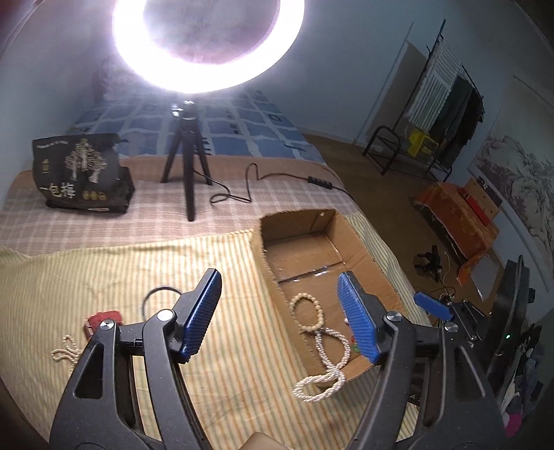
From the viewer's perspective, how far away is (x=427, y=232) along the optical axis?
4.252 feet

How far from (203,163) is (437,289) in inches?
49.33

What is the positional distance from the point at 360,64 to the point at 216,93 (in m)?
1.29

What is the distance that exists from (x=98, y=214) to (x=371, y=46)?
209.3 centimetres

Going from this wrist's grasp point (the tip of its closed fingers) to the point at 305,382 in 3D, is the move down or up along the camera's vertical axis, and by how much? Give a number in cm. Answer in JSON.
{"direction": "down", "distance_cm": 13.9}

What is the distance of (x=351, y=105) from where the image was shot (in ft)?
5.59

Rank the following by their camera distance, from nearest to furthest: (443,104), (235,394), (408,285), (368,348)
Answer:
1. (368,348)
2. (235,394)
3. (408,285)
4. (443,104)

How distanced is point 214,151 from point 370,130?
77.32 inches

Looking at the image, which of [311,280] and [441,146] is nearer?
[311,280]

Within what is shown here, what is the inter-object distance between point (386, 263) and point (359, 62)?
1.79m

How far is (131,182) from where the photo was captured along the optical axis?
335 mm

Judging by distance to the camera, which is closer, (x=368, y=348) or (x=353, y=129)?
(x=368, y=348)

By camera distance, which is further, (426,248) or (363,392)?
(426,248)

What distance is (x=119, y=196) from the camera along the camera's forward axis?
0.29 meters

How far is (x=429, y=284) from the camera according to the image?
0.90 meters

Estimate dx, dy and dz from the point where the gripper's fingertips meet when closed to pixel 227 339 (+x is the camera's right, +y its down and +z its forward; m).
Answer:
(-0.064, 0.120, 0.106)

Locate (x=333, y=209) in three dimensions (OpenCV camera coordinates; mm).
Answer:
(103, -16, 386)

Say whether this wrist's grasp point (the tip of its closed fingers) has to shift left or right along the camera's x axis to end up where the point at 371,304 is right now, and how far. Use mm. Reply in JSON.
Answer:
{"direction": "right", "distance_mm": 43}

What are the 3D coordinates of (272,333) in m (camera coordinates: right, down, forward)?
(-0.007, 0.156, 0.260)

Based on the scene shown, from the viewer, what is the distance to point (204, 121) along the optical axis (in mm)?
706

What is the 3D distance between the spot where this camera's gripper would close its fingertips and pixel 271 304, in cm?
18.5

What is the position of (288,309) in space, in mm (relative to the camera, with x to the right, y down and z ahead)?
(13, 106, 234)

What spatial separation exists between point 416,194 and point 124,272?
2129mm

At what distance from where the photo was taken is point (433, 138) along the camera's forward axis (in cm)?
171.4

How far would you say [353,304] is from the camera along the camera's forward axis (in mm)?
92

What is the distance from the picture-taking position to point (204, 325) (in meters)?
0.09

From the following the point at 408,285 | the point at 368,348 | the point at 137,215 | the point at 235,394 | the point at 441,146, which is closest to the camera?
the point at 368,348
